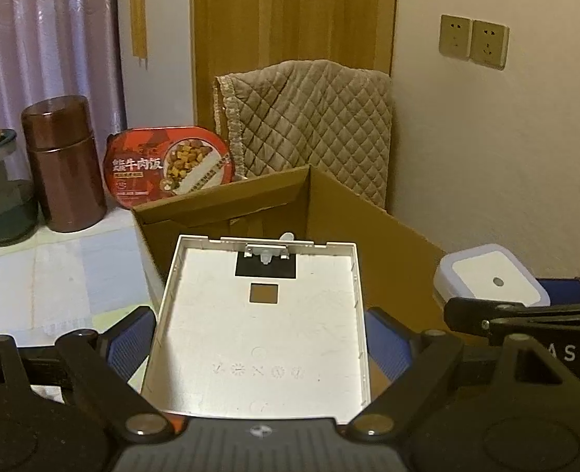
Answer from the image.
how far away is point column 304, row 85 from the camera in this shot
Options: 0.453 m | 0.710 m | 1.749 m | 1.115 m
0.710 m

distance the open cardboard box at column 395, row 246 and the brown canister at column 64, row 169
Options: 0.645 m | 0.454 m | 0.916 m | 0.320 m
0.454 m

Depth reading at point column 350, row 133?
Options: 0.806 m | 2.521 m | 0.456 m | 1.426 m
0.806 m

